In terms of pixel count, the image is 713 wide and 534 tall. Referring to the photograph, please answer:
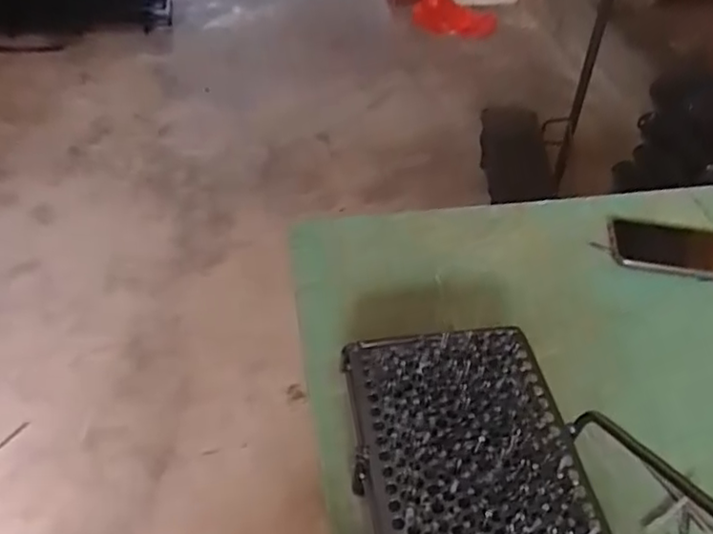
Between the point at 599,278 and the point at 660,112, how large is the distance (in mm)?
1094

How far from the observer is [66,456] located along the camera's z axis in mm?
1239

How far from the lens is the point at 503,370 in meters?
0.48

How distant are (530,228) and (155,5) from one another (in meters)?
2.19

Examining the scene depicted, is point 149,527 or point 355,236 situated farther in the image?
point 149,527

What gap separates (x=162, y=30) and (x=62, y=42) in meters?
0.36

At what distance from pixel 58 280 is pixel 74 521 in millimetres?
598

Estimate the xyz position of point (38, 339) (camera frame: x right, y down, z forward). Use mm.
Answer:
(-670, 155, 1442)

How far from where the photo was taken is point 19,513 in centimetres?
115.5

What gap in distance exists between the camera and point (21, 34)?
2.55 meters

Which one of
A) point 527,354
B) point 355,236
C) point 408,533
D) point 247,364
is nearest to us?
point 408,533

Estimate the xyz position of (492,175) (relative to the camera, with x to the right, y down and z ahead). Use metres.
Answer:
(0.381, -0.254, 1.792)

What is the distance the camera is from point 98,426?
1269mm

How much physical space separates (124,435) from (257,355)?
0.28 meters

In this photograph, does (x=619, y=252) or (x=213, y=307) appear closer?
(x=619, y=252)

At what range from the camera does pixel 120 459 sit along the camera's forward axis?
1.22 metres

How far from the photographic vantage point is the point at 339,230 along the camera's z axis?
2.214 feet

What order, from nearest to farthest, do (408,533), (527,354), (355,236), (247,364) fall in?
(408,533)
(527,354)
(355,236)
(247,364)

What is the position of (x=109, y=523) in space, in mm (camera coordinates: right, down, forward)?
(-412, 429, 1128)

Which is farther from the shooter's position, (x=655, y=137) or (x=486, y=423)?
(x=655, y=137)

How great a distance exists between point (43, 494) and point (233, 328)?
0.43 meters

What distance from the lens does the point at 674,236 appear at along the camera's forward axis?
2.304 ft

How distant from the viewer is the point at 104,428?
126.9cm
